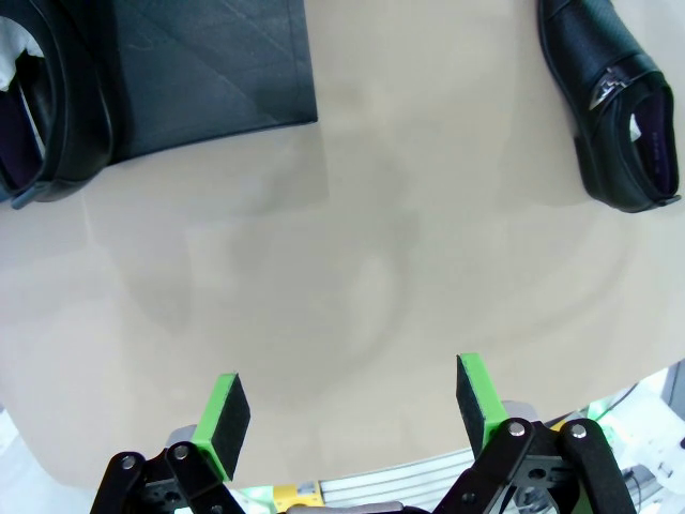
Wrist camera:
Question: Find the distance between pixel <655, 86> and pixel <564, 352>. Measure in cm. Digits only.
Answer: 30.9

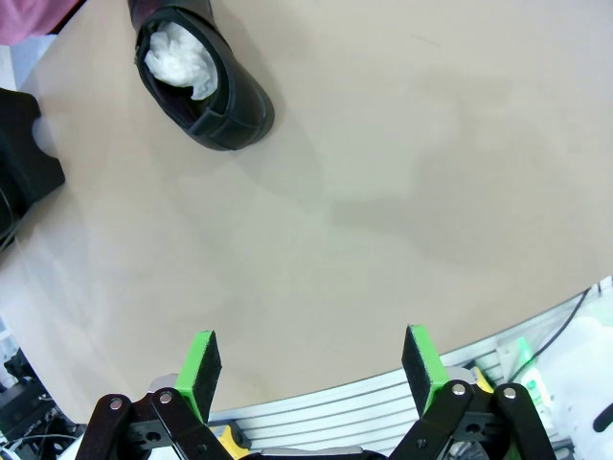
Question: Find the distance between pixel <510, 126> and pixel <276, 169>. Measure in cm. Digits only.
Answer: 22.4

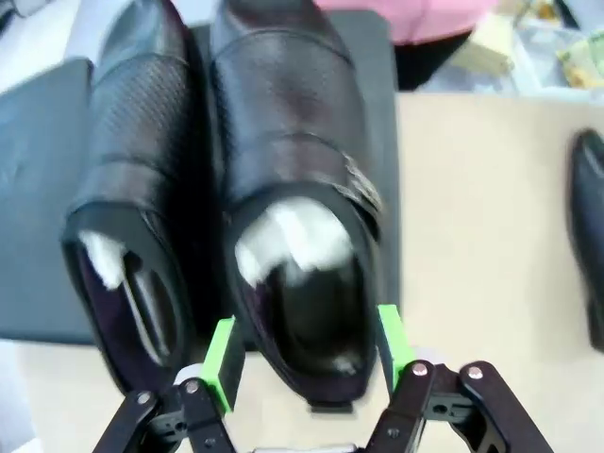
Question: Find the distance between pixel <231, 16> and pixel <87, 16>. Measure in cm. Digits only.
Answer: 199.3

